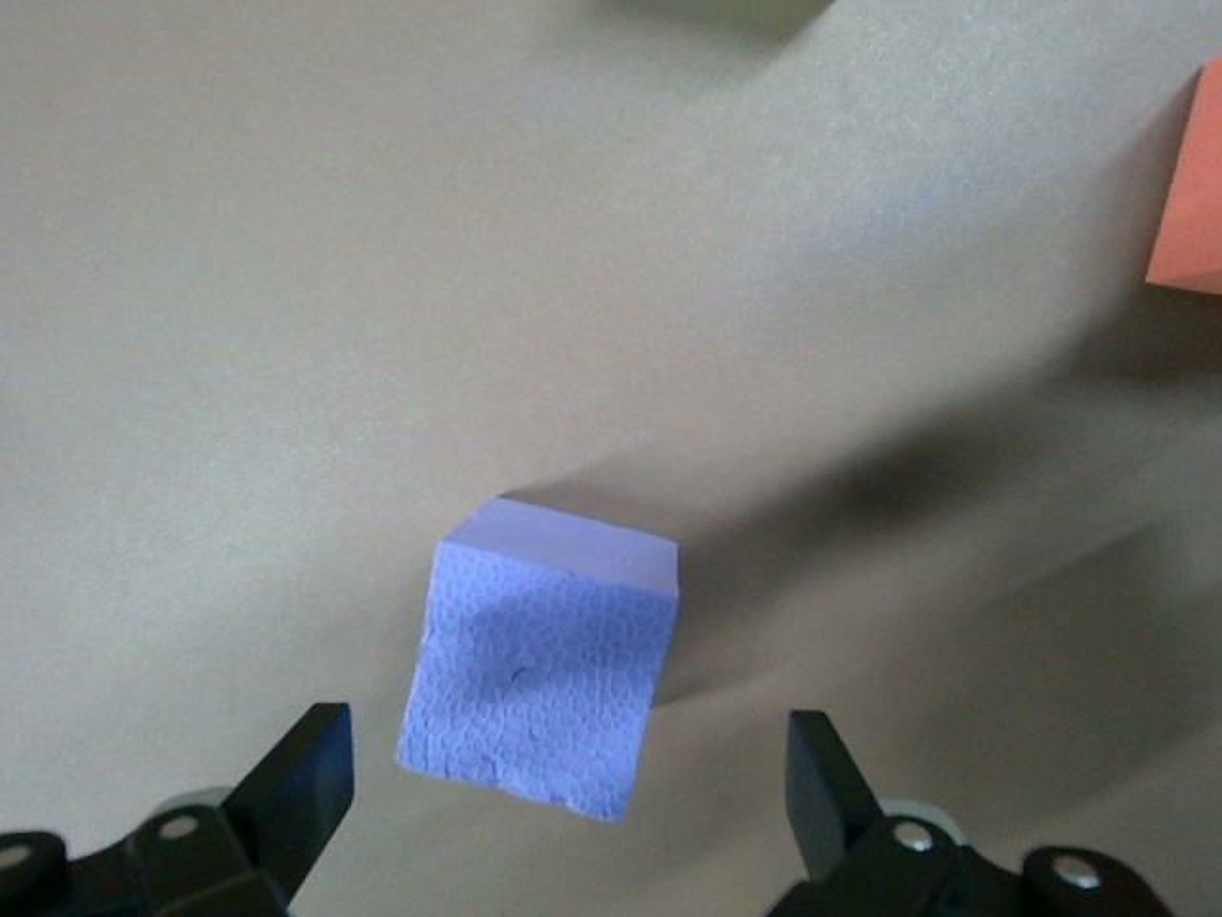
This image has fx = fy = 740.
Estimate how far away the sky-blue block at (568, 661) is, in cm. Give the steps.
Real size ≈ 5.5 cm
Edge pixels: (425, 625), (653, 683)
Size in pixels = √((653 − 425)² + (683 − 625)²) = 235 px
Distance = focal length × real size / size in pixels = 740 × 5.5 / 235 = 17.3 cm
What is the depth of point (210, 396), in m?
0.229
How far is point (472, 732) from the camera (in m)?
0.176
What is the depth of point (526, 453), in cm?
22.5
